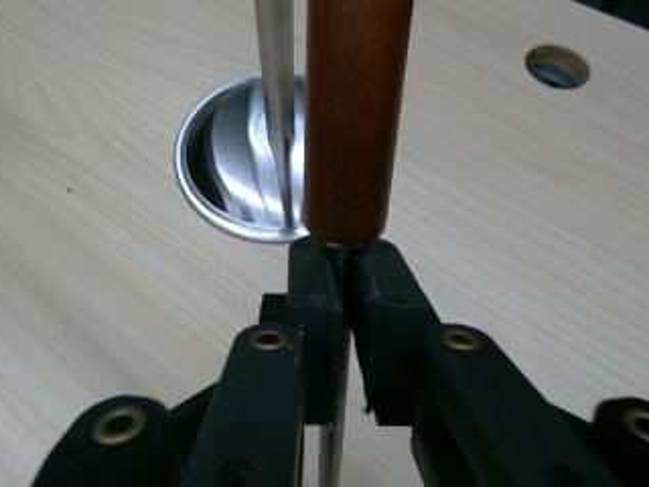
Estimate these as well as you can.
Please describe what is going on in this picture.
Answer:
A black gripper holds a tool with a reddish-brown wooden handle and a thin metal shank. Behind it, a shiny round metal container and a slim metal rod can be seen. They are above or on a pale wood-grain tabletop that has a round hole in it.
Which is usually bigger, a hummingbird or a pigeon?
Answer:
A pigeon
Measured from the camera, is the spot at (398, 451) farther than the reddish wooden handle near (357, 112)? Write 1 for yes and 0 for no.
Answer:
1
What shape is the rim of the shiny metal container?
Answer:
Round
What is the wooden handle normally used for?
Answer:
It gives a person something comfortable to grip when using the tool.
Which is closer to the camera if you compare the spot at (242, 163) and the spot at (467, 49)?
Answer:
spot at (242, 163)
